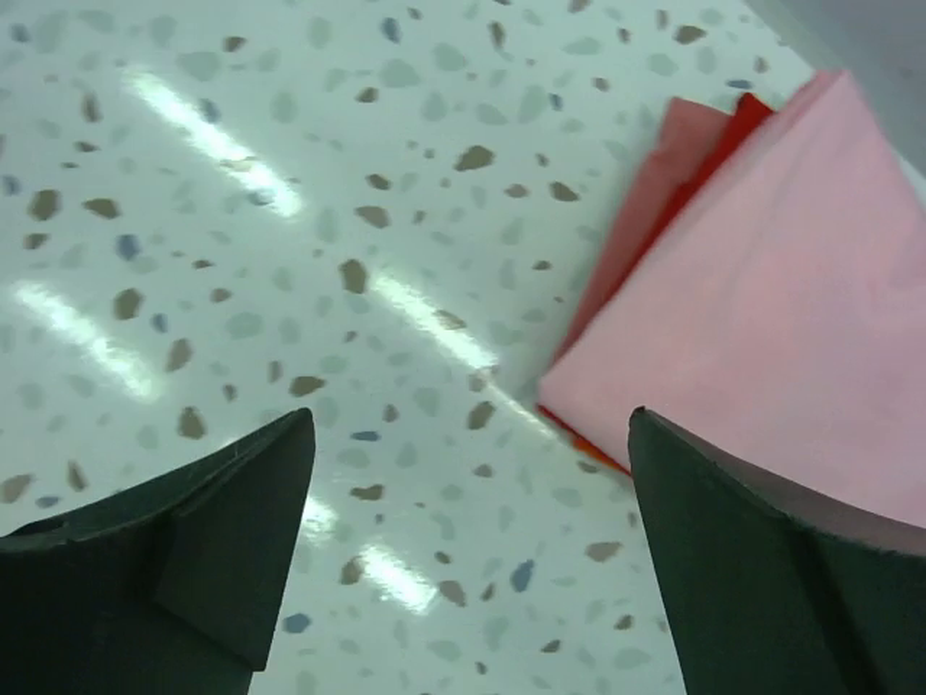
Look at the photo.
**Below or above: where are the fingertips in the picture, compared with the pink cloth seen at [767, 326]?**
below

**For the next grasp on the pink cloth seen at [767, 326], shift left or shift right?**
right

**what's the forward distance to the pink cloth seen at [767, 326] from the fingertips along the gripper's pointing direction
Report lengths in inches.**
4.5 in

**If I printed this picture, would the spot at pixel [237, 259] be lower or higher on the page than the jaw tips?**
higher

